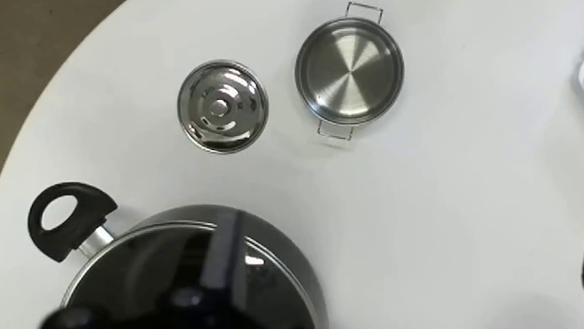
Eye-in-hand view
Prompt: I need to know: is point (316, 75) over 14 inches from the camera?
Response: yep

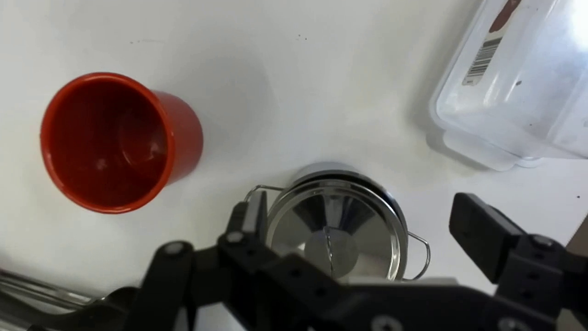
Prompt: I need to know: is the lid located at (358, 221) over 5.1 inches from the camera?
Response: yep

